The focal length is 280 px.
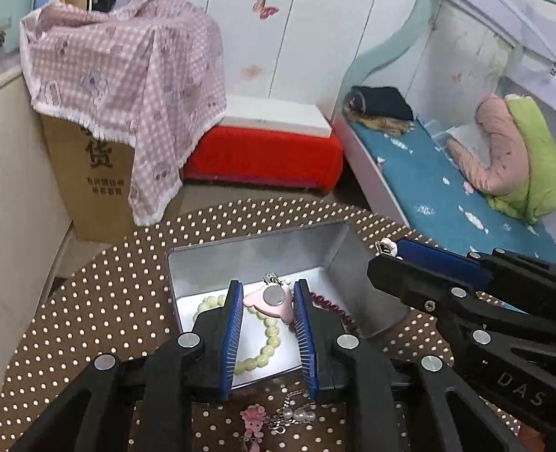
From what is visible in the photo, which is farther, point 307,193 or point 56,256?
point 307,193

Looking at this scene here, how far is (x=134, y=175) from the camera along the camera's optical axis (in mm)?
641

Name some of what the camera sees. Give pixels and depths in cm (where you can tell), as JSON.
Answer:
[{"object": "silver metal tin", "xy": [337, 259], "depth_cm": 24.3}, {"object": "round silver disc", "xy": [274, 295], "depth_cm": 12.5}, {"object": "round brown dotted table", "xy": [98, 323], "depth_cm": 18.2}, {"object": "pale green bead bracelet", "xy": [269, 336]}, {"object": "red stool", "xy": [265, 160], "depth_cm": 129.8}, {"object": "blue sheet", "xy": [450, 196], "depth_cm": 101.6}]

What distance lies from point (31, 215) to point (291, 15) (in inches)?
55.33

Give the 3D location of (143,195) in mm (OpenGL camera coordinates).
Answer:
(-354, 80, -674)

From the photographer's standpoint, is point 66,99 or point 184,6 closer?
point 66,99

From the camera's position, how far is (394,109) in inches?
48.50

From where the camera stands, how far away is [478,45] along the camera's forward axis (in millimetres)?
1136

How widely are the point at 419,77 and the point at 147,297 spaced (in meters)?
1.76

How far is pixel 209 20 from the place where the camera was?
2.919 ft

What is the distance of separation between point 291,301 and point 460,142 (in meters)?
1.53

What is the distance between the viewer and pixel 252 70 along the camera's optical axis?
1285 mm

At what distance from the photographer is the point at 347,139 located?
1342 millimetres

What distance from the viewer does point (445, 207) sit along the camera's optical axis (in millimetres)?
941

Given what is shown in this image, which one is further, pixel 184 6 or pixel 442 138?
pixel 442 138

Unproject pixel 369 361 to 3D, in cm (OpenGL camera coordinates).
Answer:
(2.6, -3.8, -7.0)

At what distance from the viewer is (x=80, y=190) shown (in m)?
0.83

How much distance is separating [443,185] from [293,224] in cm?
104.9
